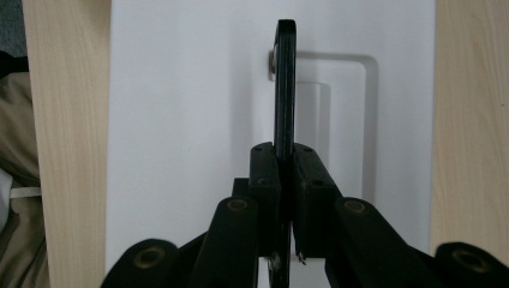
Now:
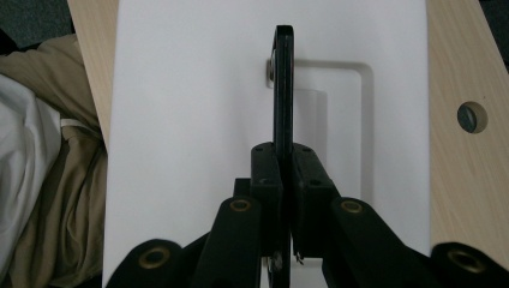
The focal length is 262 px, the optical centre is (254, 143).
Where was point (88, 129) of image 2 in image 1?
hidden
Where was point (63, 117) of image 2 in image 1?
[17, 182]
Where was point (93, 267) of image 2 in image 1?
out of view
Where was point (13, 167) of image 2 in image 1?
out of view
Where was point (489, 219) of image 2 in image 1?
out of view
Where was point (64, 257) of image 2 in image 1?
out of view
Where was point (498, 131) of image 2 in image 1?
out of view
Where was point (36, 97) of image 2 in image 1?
out of view
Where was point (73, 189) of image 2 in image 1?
[16, 273]
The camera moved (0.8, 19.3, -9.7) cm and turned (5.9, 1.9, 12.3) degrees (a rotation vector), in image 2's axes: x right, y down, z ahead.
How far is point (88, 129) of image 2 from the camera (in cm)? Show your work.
Same point in image 1: hidden, so can't triangulate
Depth ≈ 43.9 cm
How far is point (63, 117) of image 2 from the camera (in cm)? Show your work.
Same point in image 1: (17, 182)
Lens distortion: small
Without the rotation = (17, 182) rotated by (-5.9, -1.9, -12.3) degrees = (11, 266)
Disparity in y = 266 - 117 = 149 px
Pixels from centre = 266 - 143 = 123 px
Depth = (focal length × move down - pixels from centre × move ahead) / disparity = (262 × 19.3 - 123 × (-9.7)) / 149 = (5056.6 - (-1193.1)) / 149 = 6249.7 / 149 = 41.9 cm
